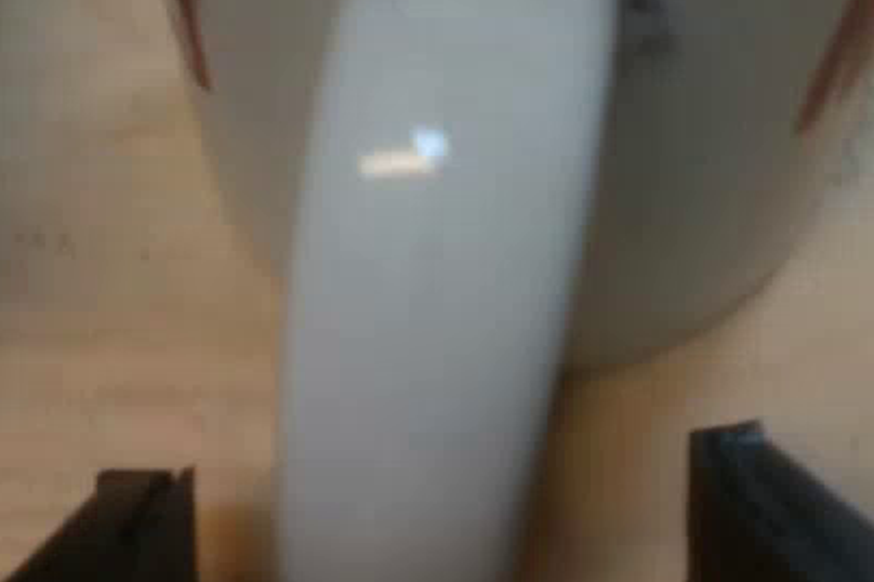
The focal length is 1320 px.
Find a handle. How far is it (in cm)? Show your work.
Pixel: (444, 208)
Opposite edges: (304, 191), (582, 238)
Apparent span = sqrt((582 - 304)^2 + (238 - 191)^2) = 282 px
True span: about 1.6 cm
Distance = focal length * true span / apparent span = 1320 * 1.6 / 282 = 7.5 cm
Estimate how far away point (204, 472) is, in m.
0.15
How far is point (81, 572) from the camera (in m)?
0.10
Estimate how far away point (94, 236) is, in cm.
16.6
